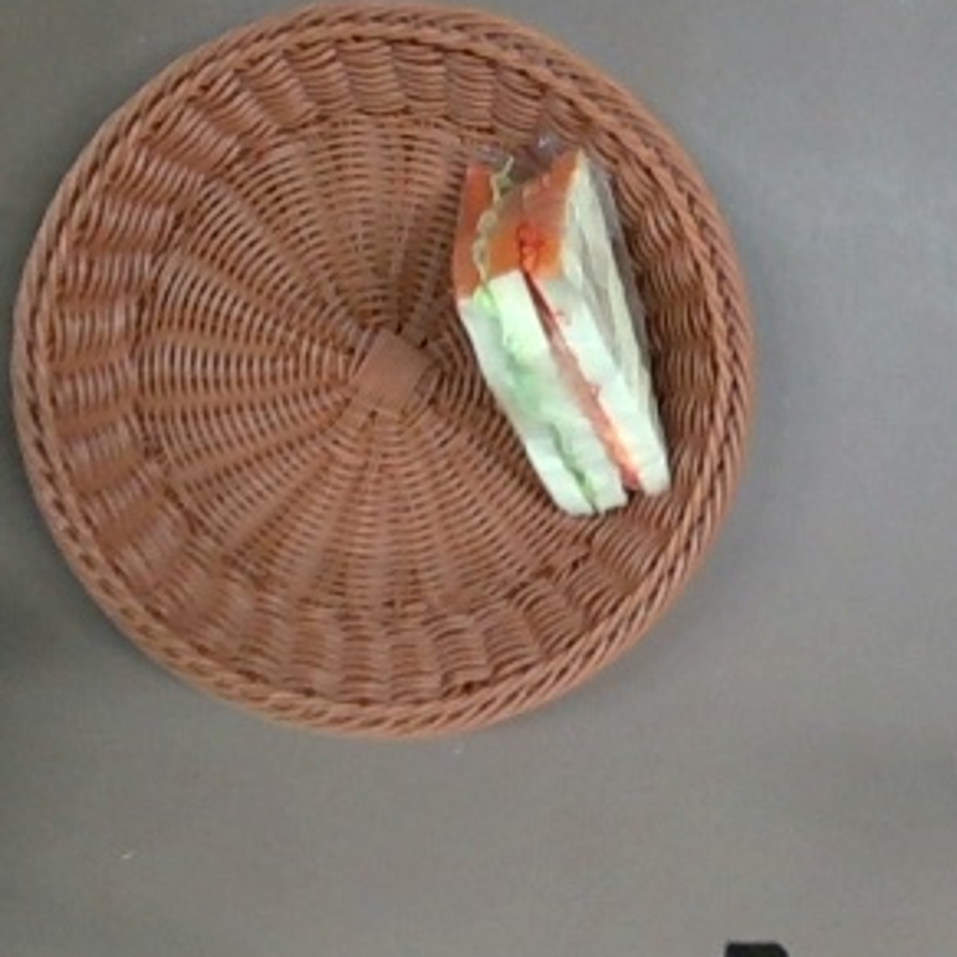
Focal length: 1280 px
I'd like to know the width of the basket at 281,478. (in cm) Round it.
29 cm

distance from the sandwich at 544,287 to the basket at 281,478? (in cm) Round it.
18 cm

